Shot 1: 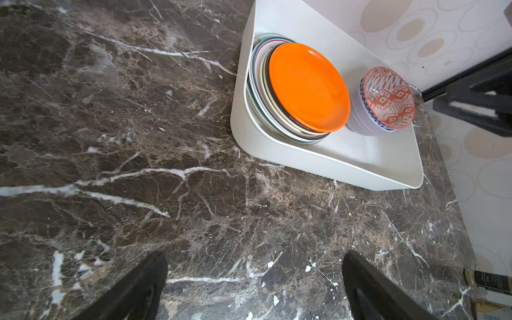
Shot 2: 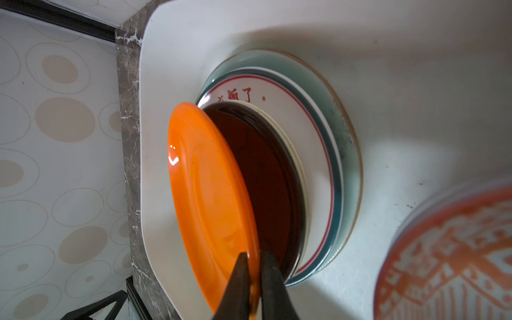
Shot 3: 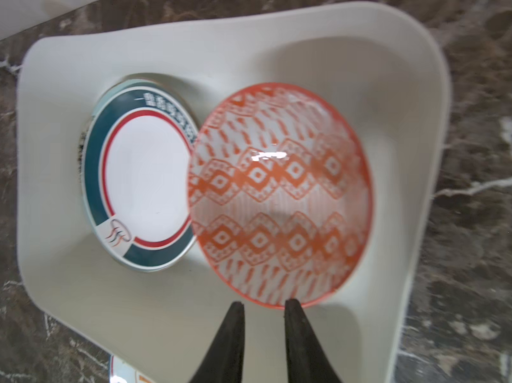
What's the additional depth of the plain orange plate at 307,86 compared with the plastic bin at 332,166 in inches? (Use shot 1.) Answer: roughly 1.6 inches
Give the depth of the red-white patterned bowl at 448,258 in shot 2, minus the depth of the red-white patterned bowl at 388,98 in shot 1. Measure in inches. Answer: -11.8 inches
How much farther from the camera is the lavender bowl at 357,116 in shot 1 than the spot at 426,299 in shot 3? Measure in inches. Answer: 6.8 inches
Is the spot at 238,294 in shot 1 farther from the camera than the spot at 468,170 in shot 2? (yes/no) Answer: yes
